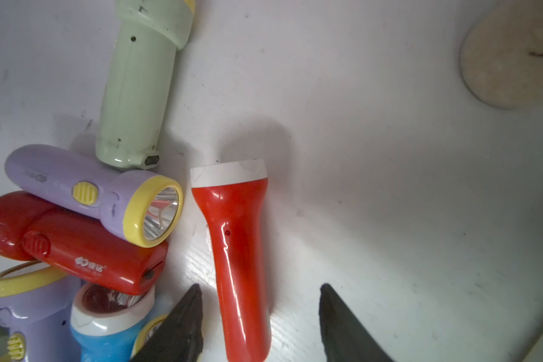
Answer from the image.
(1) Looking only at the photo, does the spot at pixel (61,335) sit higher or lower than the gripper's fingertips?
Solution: lower
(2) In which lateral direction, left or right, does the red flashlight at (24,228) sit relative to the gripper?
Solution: left
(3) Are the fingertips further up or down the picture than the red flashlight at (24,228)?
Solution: down
